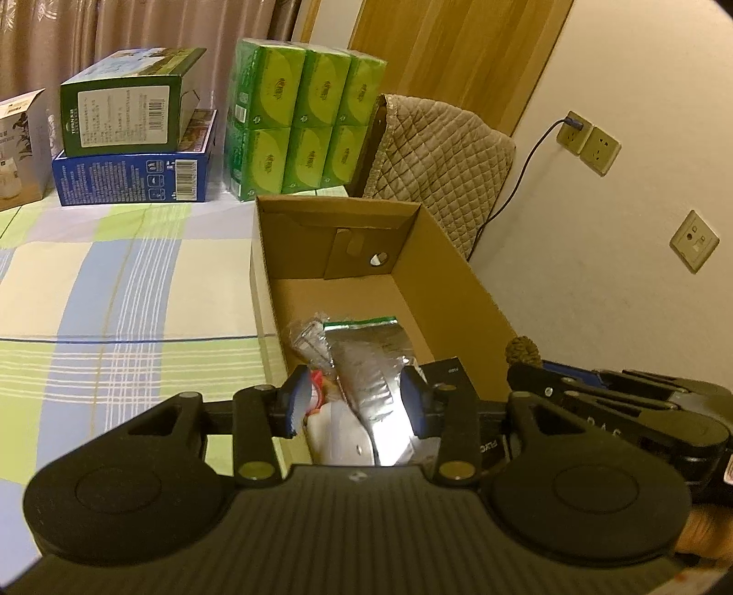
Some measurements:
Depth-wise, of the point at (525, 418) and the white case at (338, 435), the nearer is the point at (525, 418).
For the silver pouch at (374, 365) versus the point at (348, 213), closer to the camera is the silver pouch at (374, 365).
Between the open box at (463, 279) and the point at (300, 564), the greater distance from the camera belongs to the open box at (463, 279).
